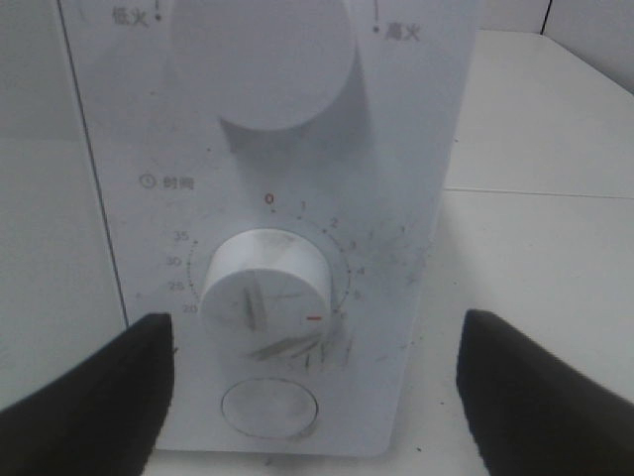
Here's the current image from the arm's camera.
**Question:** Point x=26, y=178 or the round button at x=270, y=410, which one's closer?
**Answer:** Point x=26, y=178.

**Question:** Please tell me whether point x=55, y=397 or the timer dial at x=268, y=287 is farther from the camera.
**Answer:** The timer dial at x=268, y=287.

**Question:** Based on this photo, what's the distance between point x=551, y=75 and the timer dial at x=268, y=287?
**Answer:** ~72.7 centimetres.

